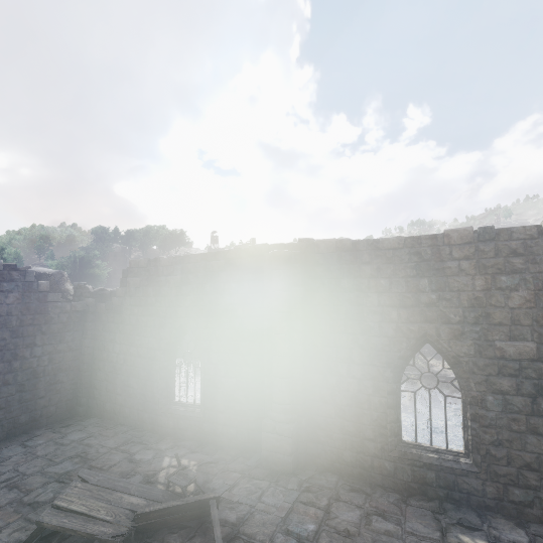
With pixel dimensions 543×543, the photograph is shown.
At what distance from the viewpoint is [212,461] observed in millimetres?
10264

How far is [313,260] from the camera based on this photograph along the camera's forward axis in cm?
1030

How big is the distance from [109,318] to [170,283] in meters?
3.90

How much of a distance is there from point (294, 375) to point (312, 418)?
4.74 ft

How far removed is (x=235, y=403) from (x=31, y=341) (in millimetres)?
8406

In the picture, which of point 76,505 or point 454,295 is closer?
point 76,505

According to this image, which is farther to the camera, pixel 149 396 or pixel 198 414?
pixel 149 396

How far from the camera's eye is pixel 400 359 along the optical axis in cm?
914

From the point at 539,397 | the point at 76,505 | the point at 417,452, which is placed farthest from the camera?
the point at 417,452

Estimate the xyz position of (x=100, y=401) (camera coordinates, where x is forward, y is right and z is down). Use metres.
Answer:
(13.74, -7.41, 5.62)

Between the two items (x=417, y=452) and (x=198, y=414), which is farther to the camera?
(x=198, y=414)

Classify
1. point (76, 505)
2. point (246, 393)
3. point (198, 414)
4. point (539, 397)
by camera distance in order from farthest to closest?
1. point (198, 414)
2. point (246, 393)
3. point (539, 397)
4. point (76, 505)

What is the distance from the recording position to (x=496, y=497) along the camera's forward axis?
808 centimetres

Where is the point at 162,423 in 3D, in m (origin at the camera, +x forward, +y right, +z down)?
(12.40, -4.22, 5.88)

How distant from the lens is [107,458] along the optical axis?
1051cm

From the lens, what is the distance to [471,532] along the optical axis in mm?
7407

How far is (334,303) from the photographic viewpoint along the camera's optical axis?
10011 millimetres

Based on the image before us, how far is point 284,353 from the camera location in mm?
10029

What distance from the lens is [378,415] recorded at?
9.28 metres

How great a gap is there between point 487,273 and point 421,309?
180 centimetres

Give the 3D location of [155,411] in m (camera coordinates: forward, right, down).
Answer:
(12.58, -4.56, 5.50)

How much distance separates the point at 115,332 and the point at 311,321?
8859mm

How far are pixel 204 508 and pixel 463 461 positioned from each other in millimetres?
6450
